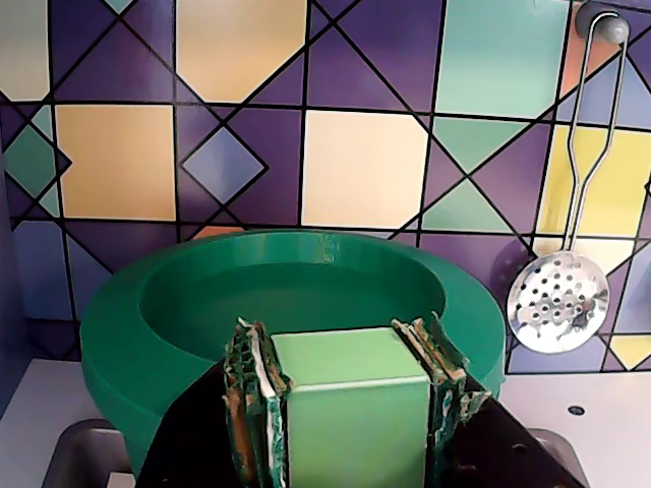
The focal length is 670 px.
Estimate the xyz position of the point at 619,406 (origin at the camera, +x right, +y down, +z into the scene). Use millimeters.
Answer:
(139, 85, 331)

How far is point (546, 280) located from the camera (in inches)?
12.21

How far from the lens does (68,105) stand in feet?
0.917

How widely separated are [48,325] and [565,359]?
0.270 metres

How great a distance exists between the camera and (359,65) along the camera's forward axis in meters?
0.279

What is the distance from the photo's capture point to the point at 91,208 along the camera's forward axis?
0.299 meters

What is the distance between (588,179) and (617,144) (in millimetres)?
21

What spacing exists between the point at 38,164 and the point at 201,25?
98 mm

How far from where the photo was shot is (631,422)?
0.319 meters

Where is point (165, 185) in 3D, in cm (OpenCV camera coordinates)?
(-8.2, -2.4, 29.5)

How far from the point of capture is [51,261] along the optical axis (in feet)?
1.015

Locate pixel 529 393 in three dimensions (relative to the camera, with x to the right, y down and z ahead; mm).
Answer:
(93, 79, 338)

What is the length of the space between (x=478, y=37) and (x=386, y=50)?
0.131 feet

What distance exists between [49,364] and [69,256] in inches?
2.51

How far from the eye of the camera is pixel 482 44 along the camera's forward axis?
0.918 ft

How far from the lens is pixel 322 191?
30.1 centimetres

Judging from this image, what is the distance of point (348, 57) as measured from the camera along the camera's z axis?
0.277 meters

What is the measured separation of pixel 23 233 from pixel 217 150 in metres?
0.102
